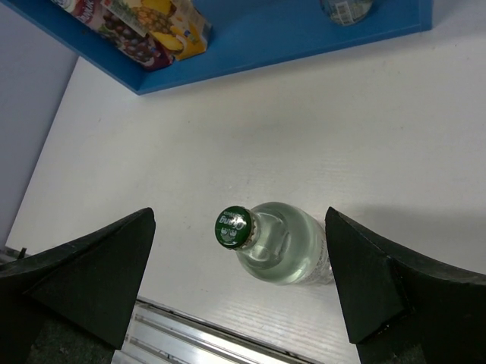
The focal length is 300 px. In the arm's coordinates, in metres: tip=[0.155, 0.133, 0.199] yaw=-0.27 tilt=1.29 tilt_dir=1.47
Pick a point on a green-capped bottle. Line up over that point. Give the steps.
Green-capped bottle: pixel (277, 242)
Going straight down, the gripper lands at: (300, 241)
Error right in the picture ≈ -0.012 m
Error up in the picture ≈ -0.002 m
Picture right, in the arm's axes = (cos(yaw), sin(yaw)) = (cos(-0.27), sin(-0.27)) = (0.964, -0.267)
Picture up, in the arm's axes = (-sin(yaw), cos(yaw)) = (0.267, 0.964)
Move = error right × picture right + error up × picture up = -0.012 × (0.964, -0.267) + (-0.002) × (0.267, 0.964) = (-0.012, 0.001) m
Target = tip + move = (0.155, 0.133) + (-0.012, 0.001) = (0.143, 0.134) m
Length of the move = √((-0.012)² + 0.001²) = 0.012 m
Lined up already (within 0.02 m)? 0.012 < 0.02, so yes
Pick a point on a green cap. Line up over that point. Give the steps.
Green cap: pixel (233, 227)
Going straight down, the gripper lands at: (300, 241)
Error right in the picture ≈ -0.024 m
Error up in the picture ≈ 0.003 m
Picture right, in the arm's axes = (cos(yaw), sin(yaw)) = (cos(-0.27), sin(-0.27)) = (0.964, -0.267)
Picture up, in the arm's axes = (-sin(yaw), cos(yaw)) = (0.267, 0.964)
Move = error right × picture right + error up × picture up = -0.024 × (0.964, -0.267) + 0.003 × (0.267, 0.964) = (-0.022, 0.009) m
Target = tip + move = (0.155, 0.133) + (-0.022, 0.009) = (0.133, 0.142) m
Length of the move = √((-0.022)² + 0.009²) = 0.024 m
Lined up already (within 0.02 m)? 0.024 ≥ 0.02, so no
